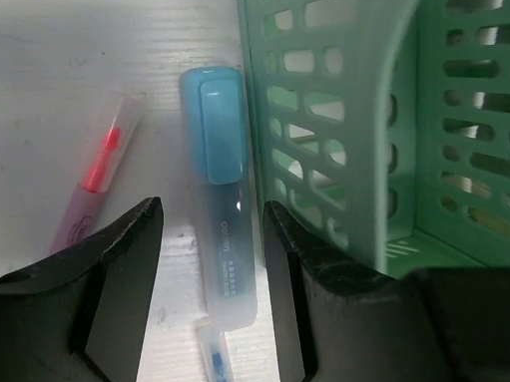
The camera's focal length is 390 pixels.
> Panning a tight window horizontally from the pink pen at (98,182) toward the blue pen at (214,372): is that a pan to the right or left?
right
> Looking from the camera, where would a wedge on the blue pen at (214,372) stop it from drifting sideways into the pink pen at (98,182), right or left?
left
